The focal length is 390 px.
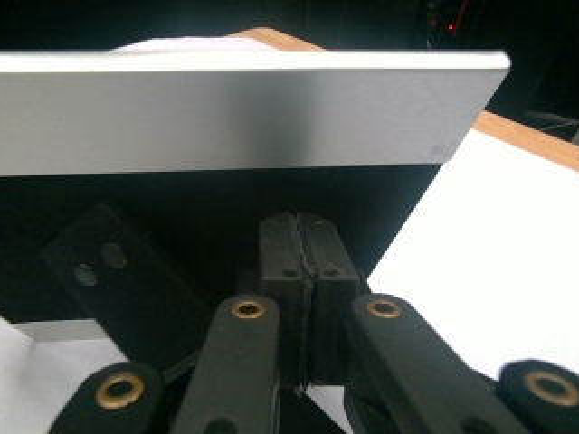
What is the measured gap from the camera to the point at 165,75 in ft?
0.269

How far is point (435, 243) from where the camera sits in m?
0.266

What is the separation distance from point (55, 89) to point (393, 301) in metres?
0.082

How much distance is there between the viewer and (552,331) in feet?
0.736

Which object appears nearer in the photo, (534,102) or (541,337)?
(541,337)

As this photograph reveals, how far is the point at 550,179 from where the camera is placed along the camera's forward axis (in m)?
0.331

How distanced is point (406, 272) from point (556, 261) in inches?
4.03

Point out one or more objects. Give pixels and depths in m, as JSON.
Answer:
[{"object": "panel", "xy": [194, 116], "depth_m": 0.092}]

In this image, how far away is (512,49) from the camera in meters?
1.522

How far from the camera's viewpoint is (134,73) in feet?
0.265

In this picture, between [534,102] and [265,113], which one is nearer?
[265,113]

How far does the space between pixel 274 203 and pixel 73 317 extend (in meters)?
0.124

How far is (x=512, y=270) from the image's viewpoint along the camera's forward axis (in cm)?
25.5

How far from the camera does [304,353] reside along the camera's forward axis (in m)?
0.084

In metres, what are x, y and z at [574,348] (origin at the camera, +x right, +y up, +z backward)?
(0.150, -0.069, -0.218)

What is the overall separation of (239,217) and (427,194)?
218 millimetres

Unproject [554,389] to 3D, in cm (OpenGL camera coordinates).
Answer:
(3.5, -2.3, -5.5)

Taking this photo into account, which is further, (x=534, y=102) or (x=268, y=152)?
(x=534, y=102)
